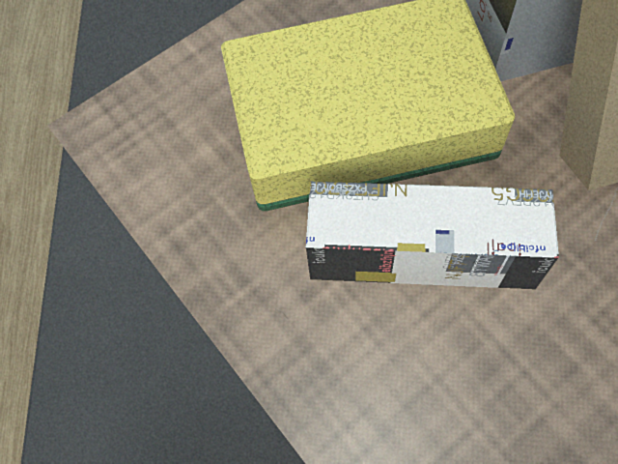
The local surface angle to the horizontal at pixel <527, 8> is 90°.
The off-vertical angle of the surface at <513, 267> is 0°.
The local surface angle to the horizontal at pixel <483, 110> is 0°.
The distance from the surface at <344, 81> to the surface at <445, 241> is 8.5 centimetres.
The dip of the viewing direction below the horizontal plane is 65°.
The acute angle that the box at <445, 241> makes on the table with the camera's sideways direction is 4°.
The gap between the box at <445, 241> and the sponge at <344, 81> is 0.9 centimetres.
